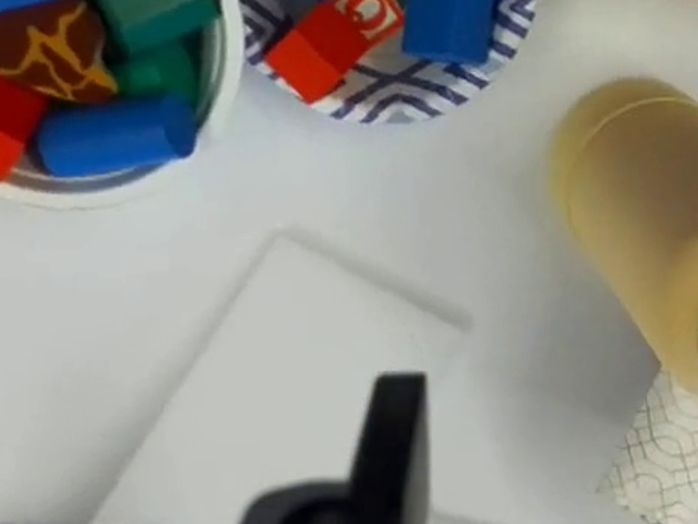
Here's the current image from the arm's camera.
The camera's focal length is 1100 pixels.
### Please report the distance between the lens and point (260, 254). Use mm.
approximately 598 millimeters

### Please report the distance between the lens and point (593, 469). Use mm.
approximately 661 millimeters

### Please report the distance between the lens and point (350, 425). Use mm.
approximately 640 millimeters

